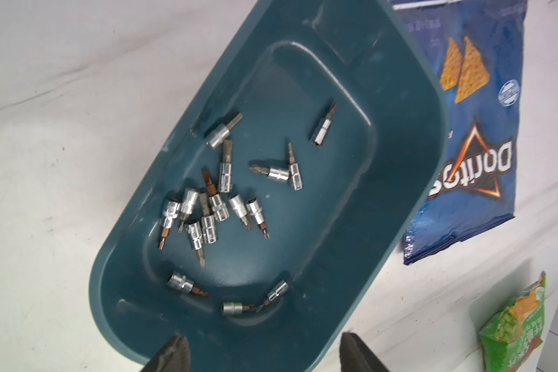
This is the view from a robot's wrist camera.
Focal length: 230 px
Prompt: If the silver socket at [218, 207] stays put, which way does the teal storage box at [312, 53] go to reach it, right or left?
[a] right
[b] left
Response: [b] left

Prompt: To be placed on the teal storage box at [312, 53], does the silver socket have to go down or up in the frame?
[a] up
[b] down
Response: [a] up

